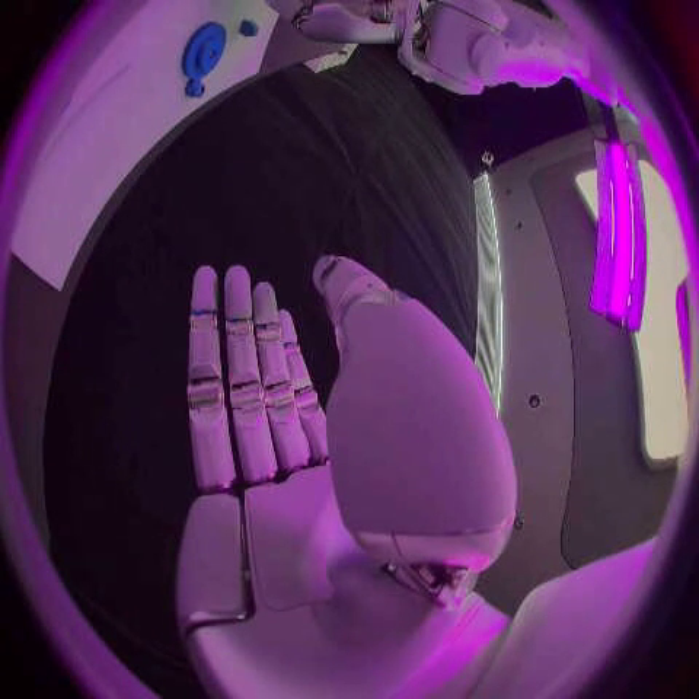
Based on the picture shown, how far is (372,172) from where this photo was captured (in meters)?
0.798

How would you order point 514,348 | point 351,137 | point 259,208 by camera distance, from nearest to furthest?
point 259,208, point 351,137, point 514,348

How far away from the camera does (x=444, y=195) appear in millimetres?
1197

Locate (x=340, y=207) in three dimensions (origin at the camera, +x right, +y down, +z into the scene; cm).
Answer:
(-2.0, -44.7, 69.6)

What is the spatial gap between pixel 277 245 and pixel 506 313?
5.345ft

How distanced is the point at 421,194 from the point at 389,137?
346 millimetres

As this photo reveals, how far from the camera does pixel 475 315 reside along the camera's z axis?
132.2 cm

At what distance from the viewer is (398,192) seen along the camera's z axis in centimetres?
89.3

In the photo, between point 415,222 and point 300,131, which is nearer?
point 300,131

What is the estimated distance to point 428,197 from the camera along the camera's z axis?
106.1cm

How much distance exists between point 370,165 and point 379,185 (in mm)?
98

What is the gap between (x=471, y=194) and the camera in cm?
158.5

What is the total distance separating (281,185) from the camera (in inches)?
22.22

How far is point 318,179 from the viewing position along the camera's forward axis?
0.643 m

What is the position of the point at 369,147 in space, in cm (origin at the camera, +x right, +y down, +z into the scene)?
(12.4, -82.9, 80.0)

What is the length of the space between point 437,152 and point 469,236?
659mm

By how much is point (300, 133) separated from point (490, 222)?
6.237 ft

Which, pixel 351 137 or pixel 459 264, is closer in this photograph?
pixel 351 137

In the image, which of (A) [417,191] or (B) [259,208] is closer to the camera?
(B) [259,208]

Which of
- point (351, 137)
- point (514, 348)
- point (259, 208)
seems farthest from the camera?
point (514, 348)

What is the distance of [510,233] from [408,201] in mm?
1298

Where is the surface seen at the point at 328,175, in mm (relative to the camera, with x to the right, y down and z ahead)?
(-67, -558, 668)

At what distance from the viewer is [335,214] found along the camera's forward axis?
0.684m
